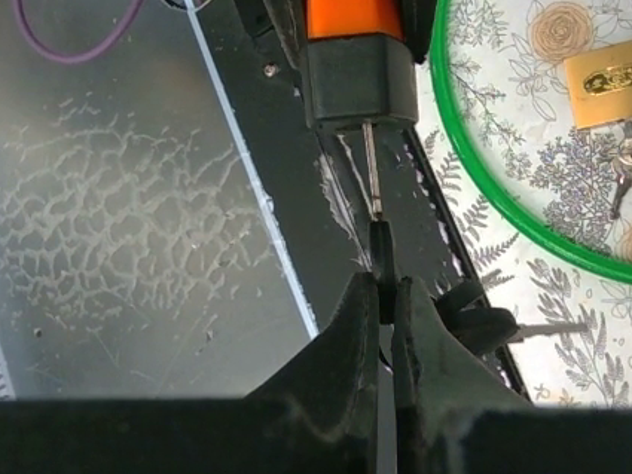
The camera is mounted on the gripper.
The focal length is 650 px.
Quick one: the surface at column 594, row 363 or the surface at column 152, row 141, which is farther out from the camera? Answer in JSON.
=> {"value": "surface at column 152, row 141"}
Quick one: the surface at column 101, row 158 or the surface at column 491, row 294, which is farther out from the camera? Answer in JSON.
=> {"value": "surface at column 101, row 158"}
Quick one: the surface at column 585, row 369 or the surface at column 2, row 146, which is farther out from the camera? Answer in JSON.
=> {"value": "surface at column 2, row 146"}
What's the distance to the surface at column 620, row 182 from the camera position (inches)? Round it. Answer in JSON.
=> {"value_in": 15}
